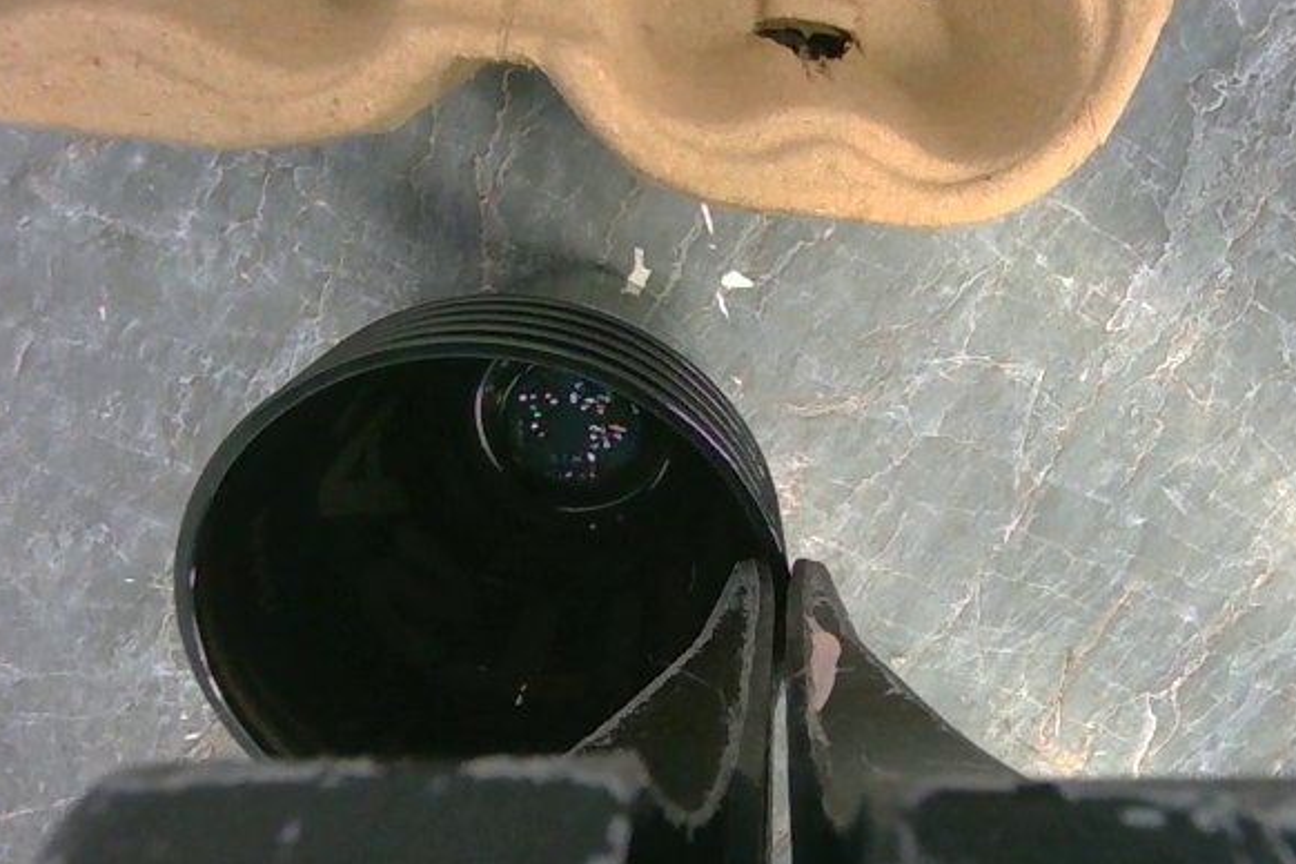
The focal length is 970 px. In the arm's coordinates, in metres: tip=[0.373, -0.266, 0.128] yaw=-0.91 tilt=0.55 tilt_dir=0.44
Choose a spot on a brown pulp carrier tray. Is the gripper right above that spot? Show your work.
Brown pulp carrier tray: at (874, 70)
Going straight down, the gripper lands at: (728, 381)
Gap right in the image ≈ 0.028 m
Gap up in the image ≈ 0.075 m
Image right, in the arm's axes = (cos(yaw), sin(yaw)) = (cos(-0.91), sin(-0.91)) = (0.614, -0.790)
Image up, in the arm's axes = (-sin(yaw), cos(yaw)) = (0.790, 0.614)
Move = gap right × image right + gap up × image up = 0.028 × (0.614, -0.790) + 0.075 × (0.790, 0.614) = (0.076, 0.024) m
Target = tip + move = (0.373, -0.266) + (0.076, 0.024) = (0.449, -0.242) m
Length of the move = √(0.076² + 0.024²) = 0.080 m
Lined up (within 0.02 m)? 0.080 ≥ 0.02, so no
